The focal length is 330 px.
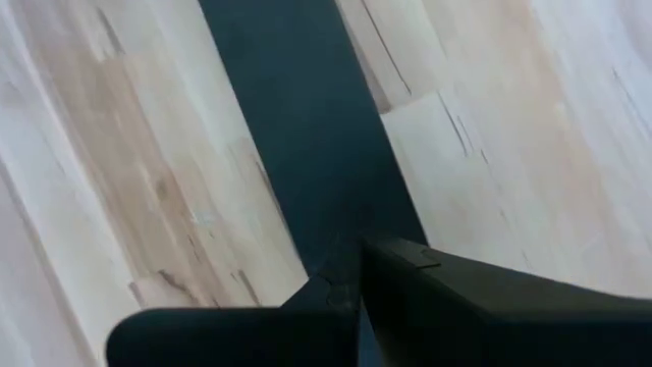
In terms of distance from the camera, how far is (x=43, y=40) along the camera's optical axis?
0.20 metres

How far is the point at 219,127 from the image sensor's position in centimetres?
18.8

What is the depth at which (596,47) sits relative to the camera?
159mm

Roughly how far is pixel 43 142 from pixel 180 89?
0.10 metres

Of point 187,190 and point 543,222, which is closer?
point 543,222

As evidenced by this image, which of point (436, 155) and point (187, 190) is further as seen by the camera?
point (187, 190)

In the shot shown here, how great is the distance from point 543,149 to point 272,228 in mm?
149

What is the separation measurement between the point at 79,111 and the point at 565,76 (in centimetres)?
27.1

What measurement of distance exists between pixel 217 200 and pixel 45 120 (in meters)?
0.12

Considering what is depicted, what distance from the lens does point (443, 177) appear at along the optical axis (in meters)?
0.17

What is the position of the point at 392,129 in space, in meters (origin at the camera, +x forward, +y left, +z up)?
(0.175, -0.034, 0.029)

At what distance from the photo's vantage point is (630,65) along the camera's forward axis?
15.7cm

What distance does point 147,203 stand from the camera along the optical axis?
19.8cm

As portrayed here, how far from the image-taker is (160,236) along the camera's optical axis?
0.650ft

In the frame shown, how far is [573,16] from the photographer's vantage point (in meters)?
0.16

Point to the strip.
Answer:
[306,153]

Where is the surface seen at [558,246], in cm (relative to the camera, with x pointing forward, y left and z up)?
(16.9, -11.9, -3.1)
